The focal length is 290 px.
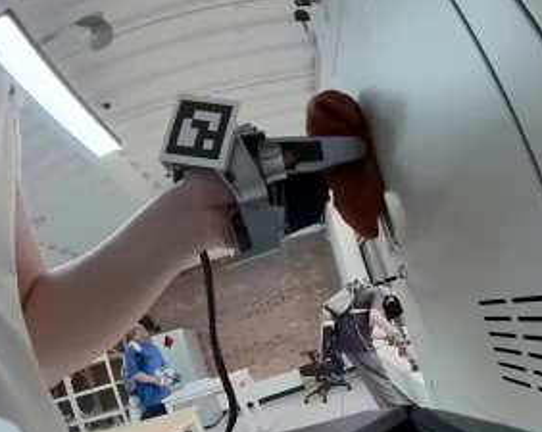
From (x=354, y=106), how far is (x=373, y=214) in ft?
0.393

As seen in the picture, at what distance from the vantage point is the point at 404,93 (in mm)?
199

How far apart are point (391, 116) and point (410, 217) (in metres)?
0.091

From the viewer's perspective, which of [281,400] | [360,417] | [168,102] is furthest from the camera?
[281,400]

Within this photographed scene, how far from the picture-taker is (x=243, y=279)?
460.6cm

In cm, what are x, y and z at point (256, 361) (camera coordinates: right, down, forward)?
(-33.8, 212.7, 422.6)

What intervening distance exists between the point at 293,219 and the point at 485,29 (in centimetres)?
26.1

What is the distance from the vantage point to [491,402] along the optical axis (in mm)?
140

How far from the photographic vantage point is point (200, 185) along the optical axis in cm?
29.1

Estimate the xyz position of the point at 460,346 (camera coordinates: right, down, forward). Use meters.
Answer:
(0.142, 0.104, 0.179)

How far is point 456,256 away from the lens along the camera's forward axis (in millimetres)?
163

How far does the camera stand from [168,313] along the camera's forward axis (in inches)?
180.27

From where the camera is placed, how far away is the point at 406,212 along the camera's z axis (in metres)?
0.240

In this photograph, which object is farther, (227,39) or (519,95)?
(227,39)

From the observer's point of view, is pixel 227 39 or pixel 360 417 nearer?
pixel 360 417

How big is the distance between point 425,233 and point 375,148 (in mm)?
119

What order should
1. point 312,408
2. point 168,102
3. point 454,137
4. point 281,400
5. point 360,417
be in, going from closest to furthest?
point 360,417 → point 454,137 → point 168,102 → point 312,408 → point 281,400

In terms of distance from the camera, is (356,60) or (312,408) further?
(312,408)

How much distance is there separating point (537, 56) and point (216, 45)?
7.459 feet

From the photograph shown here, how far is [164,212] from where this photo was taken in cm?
29.6

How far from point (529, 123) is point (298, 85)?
2567 millimetres

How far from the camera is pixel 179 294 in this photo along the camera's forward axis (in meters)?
4.639

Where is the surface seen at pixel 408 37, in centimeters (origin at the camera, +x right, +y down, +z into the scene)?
(8.1, -12.8, 17.6)
